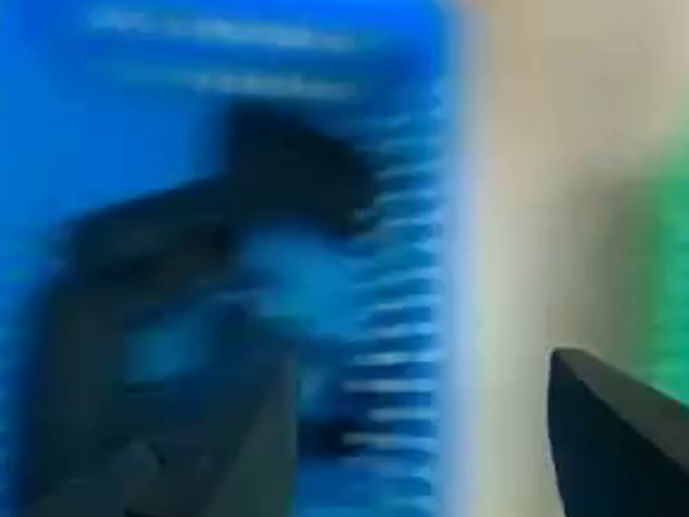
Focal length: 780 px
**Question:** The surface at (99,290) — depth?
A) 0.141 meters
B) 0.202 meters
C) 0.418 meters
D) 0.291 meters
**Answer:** B

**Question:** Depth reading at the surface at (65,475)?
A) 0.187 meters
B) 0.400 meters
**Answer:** A

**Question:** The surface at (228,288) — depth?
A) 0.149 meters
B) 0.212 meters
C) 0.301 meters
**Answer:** B

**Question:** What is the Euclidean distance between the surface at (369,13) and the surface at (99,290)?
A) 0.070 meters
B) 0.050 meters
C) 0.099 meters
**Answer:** C

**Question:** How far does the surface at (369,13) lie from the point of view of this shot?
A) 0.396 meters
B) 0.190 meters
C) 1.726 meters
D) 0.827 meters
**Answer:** B

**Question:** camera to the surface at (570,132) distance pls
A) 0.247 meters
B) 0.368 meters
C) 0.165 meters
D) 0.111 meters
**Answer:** A

